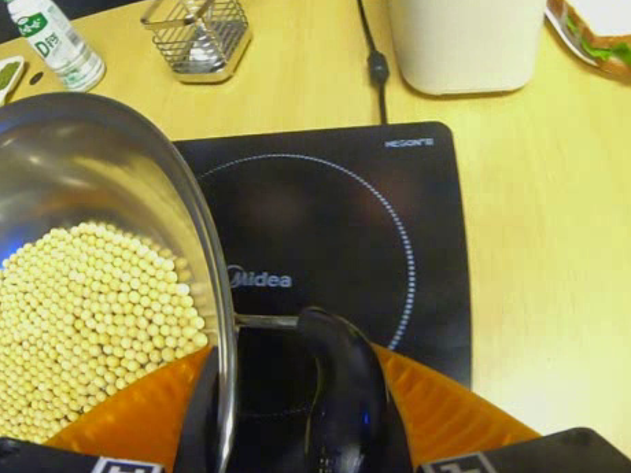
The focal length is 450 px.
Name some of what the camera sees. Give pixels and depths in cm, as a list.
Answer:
- sandwich [619, 26]: 30.3 cm
- pot [22, 165]: 19.8 cm
- black induction cooktop [338, 217]: 30.1 cm

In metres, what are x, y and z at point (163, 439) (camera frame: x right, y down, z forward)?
(-0.033, 0.054, 0.087)

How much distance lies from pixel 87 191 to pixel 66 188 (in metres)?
0.015

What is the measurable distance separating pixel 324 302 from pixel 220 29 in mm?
339

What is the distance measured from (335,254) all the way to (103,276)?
0.147 metres

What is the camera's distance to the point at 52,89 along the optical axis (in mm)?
527

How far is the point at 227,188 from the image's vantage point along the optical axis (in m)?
0.329

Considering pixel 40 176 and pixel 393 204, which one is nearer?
pixel 40 176

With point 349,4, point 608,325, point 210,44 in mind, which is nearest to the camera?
point 608,325

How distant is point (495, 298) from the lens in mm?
295

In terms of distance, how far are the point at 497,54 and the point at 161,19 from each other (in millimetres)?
342

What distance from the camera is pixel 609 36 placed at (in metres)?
0.303

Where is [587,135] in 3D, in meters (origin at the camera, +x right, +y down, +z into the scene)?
(0.242, -0.088, 0.326)

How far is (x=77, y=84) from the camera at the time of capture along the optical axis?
49.1 centimetres

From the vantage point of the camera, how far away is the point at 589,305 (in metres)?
0.273

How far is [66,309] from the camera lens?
0.657 ft

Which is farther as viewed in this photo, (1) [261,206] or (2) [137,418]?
(1) [261,206]

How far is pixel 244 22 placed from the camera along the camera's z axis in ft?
1.488
